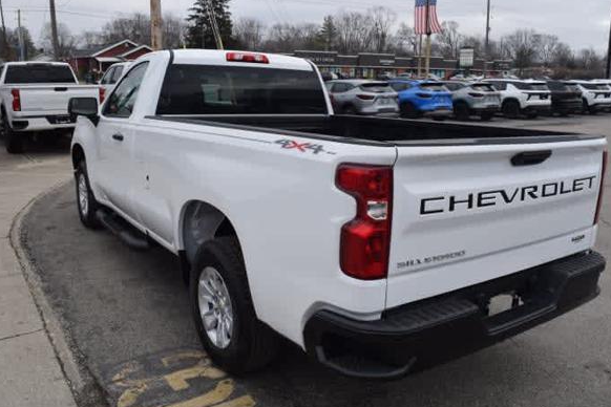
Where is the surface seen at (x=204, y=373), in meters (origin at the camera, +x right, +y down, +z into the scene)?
(-0.61, 1.02, 3.53)

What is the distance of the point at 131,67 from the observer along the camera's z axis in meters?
5.20

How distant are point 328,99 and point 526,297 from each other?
288 cm

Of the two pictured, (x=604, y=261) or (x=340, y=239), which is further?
(x=604, y=261)

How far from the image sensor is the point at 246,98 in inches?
197

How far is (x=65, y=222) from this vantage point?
7121 millimetres

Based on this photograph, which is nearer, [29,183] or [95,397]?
[95,397]

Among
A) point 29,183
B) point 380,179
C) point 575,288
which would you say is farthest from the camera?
point 29,183

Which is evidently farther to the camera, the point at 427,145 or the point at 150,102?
the point at 150,102

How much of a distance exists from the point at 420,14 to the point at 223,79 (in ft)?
103

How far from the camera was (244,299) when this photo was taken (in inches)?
121

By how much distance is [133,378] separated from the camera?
3.48 m

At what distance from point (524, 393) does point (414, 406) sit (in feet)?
2.20

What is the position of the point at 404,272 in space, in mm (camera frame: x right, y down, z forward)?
(422, 292, 2499)

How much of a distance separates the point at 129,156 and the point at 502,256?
120 inches

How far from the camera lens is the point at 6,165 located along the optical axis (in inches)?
460

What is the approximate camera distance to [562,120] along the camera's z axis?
82.7 ft

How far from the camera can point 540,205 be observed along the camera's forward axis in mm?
2972

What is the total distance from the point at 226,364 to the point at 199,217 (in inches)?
38.8

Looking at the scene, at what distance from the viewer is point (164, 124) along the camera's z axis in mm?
4016

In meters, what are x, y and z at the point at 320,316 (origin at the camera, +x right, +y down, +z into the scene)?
(0.07, 0.48, 2.52)

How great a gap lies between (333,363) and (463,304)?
640mm

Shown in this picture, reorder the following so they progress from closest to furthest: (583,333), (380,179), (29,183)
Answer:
(380,179) < (583,333) < (29,183)
